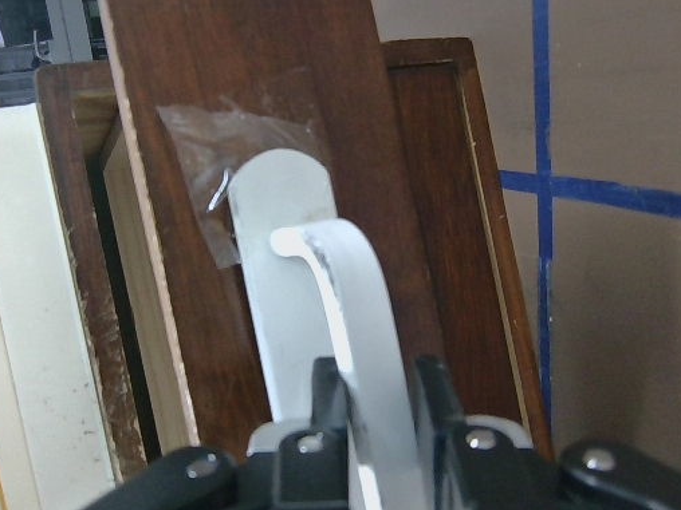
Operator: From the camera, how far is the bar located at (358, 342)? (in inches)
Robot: 5.5 inches
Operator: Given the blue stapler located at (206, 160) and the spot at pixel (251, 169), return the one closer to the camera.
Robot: This photo doesn't show any blue stapler.
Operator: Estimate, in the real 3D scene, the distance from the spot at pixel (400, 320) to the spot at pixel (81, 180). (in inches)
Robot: 5.5 inches
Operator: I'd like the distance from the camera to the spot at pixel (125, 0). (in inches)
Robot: 6.4 inches
